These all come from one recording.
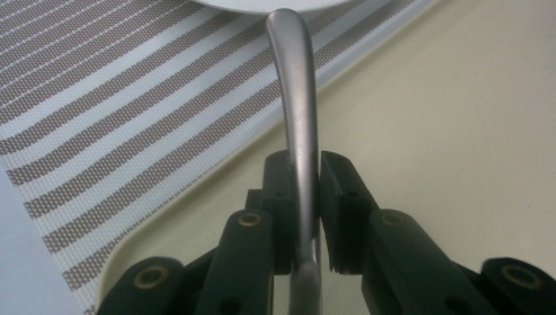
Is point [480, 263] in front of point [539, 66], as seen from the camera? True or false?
true
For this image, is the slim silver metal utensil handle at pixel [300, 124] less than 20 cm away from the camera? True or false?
true
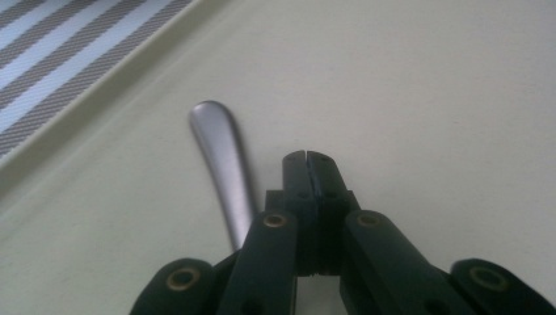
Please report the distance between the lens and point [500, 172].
12.0 cm
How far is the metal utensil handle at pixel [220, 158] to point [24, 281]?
8.3 cm
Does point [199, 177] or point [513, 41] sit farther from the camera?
point [513, 41]
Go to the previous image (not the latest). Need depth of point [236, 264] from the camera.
5.6 cm
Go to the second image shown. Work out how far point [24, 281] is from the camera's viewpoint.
10.3 cm
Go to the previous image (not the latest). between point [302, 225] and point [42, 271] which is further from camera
point [42, 271]
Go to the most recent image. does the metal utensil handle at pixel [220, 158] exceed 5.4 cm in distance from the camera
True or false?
true
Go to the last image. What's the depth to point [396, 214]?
11.3 cm
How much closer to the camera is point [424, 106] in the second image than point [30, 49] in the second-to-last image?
5.6 cm
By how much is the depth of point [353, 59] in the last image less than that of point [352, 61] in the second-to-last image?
5.2 cm
